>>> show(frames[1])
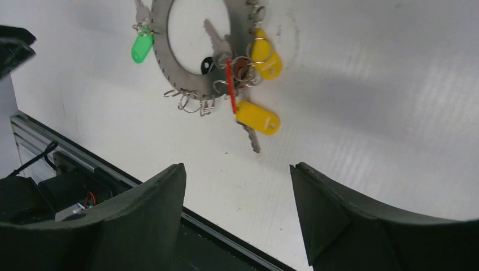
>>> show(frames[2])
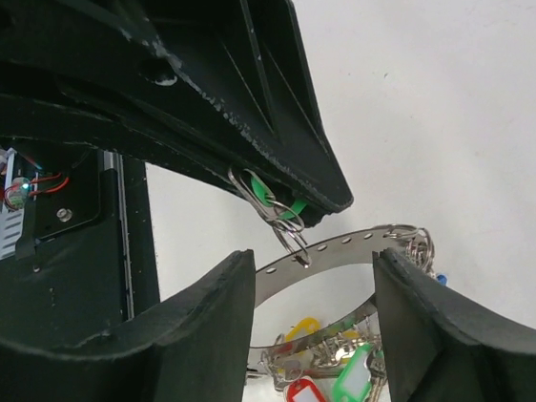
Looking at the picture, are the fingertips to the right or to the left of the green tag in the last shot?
Left.
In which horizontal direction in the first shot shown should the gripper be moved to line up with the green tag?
Left.
